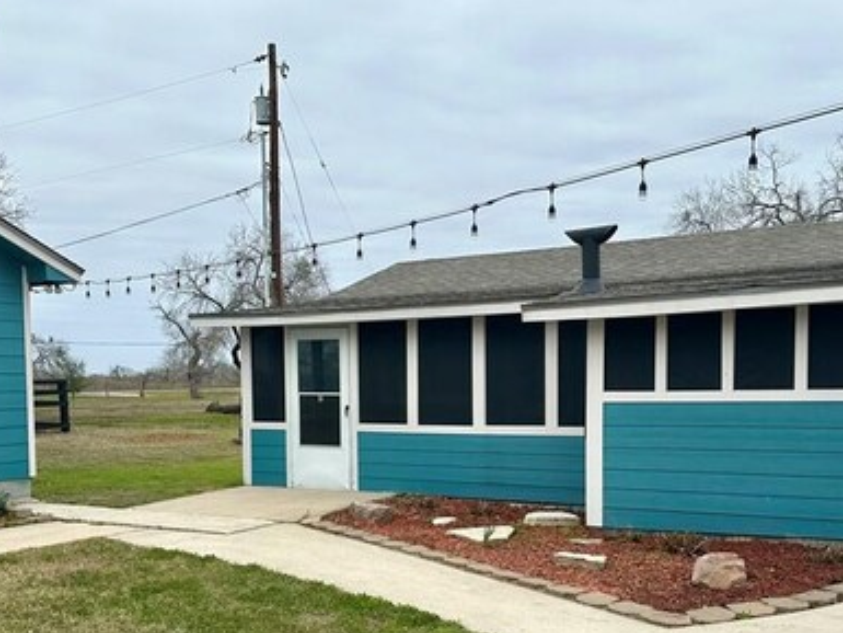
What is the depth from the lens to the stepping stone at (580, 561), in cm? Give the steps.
Edge pixels: (553, 556), (607, 562)
Real span across the view ≈ 38.2 cm
Span in the image = √((607 − 553)² + (562 − 556)²) = 54 px
Focal length ≈ 860 px
Depth = focal length × real span ÷ span in the image = 860 × 38.2 ÷ 54 = 608.4 cm
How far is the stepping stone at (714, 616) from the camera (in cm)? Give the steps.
Edge pixels: (689, 617), (735, 613)
Real span across the view ≈ 25.7 cm
Span in the image = √((735 − 689)² + (617 − 613)²) = 46 px
Depth = focal length × real span ÷ span in the image = 860 × 25.7 ÷ 46 = 480.5 cm
